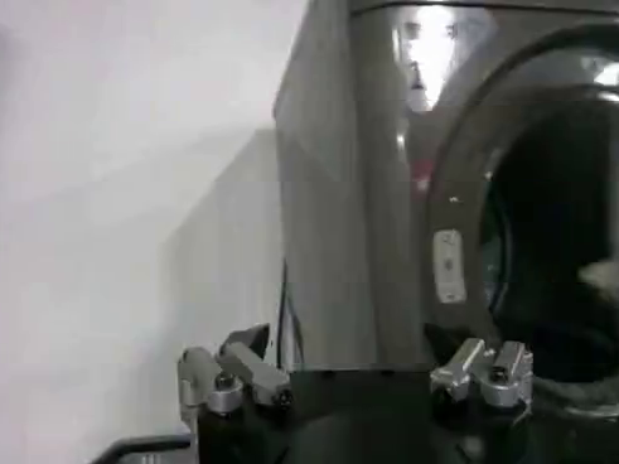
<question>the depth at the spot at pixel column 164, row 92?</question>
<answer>Around 118.5cm.</answer>
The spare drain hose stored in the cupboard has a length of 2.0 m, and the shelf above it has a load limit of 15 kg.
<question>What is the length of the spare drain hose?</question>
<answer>2.0 m</answer>
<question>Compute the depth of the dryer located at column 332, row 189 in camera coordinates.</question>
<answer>It's roughly 60.9cm from the lens.</answer>
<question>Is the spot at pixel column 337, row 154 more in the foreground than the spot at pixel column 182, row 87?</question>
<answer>yes</answer>
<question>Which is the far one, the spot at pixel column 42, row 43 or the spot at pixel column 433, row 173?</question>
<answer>It would be the spot at pixel column 42, row 43.</answer>
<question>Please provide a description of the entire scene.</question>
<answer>A dark grey front-loading laundry machine with a round opening stands on the right, beside a plain white wall on which a shadow falls. Two metallic gripper fingers with dark parts around them extend into view along the lower part of the image.</answer>
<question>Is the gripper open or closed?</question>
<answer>The gripper is open.</answer>
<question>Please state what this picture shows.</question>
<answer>The picture shows a grey front-loading laundry machine next to a white wall, viewed from above a robotic gripper.</answer>
